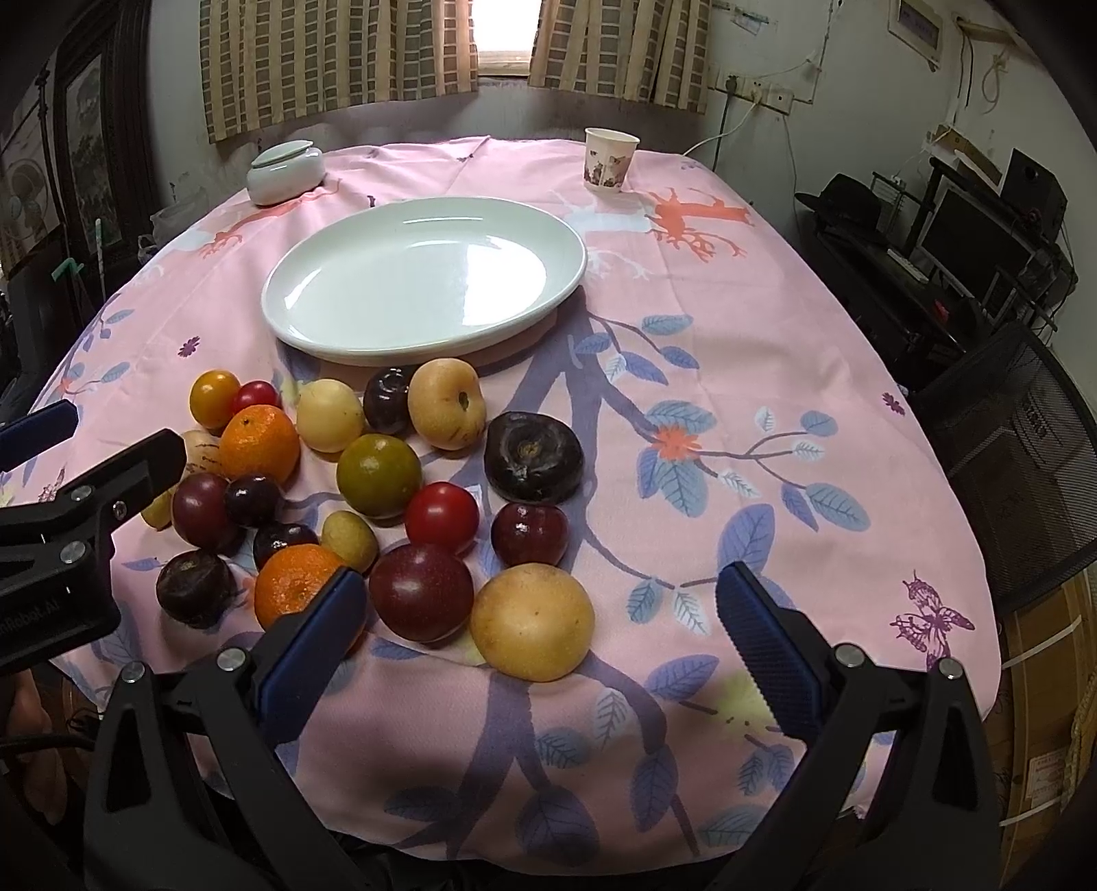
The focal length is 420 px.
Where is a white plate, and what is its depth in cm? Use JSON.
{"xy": [420, 279], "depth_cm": 31.2}
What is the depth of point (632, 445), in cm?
22.4
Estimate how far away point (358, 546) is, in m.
0.161
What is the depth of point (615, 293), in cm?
31.6
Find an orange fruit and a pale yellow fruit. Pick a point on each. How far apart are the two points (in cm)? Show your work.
Orange fruit: pixel (260, 441), depth: about 17.3 cm
Pale yellow fruit: pixel (447, 410), depth: about 19.4 cm
Gap across the image: about 9.4 cm
Depth gap = 19.4 - 17.3 = 2.1 cm
Total distance = sqrt(gap across the image^2 + depth gap^2) = sqrt(9.4^2 + 2.1^2) = 9.6 cm
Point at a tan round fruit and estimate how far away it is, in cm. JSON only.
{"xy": [531, 623], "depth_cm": 13.5}
